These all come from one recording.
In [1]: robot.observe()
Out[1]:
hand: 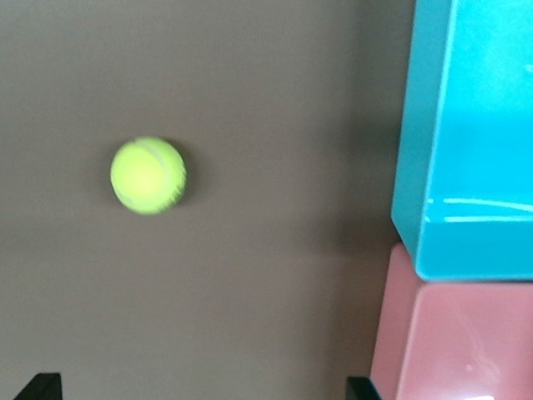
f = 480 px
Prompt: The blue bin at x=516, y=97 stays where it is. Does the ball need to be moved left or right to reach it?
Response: right

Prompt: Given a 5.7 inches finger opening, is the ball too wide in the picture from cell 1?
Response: No

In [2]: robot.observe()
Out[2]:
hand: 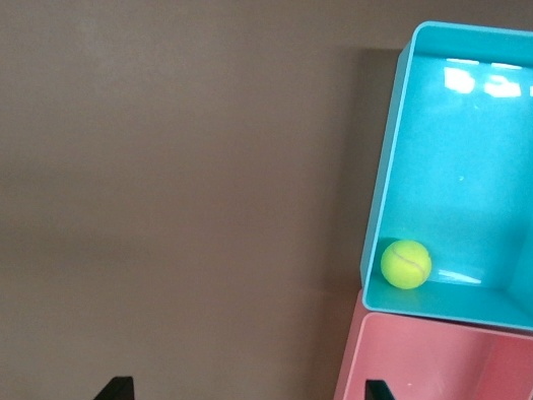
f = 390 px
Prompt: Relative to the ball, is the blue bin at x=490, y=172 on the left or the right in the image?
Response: right

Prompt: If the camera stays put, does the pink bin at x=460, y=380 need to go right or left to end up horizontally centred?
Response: left

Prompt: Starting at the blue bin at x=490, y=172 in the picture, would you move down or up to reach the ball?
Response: down

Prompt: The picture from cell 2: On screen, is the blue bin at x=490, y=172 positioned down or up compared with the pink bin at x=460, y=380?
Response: up

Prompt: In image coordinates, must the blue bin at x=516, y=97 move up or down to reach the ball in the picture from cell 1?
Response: down

